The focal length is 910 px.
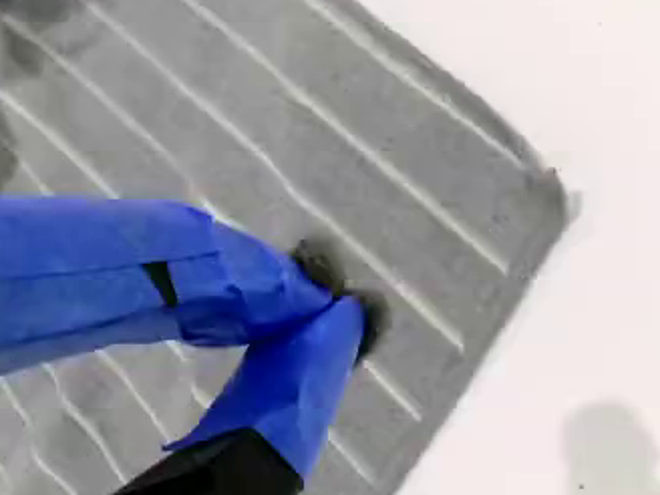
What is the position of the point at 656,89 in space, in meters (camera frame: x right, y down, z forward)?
(0.080, -0.039, 0.216)

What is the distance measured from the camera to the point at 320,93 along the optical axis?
11.06 inches

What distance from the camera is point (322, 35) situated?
11.08 inches

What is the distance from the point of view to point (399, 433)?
261mm

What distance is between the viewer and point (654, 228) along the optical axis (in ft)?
0.706

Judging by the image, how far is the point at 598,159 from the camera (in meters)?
0.226

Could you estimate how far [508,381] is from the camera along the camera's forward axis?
9.45 inches

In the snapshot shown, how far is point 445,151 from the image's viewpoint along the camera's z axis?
0.252 meters

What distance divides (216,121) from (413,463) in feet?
0.428

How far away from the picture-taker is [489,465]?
0.242 meters

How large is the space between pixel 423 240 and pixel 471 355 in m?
0.035

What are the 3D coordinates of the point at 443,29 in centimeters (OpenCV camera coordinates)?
(3.3, -6.3, 26.0)

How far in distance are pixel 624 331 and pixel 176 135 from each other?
0.172 metres

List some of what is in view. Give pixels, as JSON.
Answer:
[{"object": "cloth", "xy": [230, 95]}]
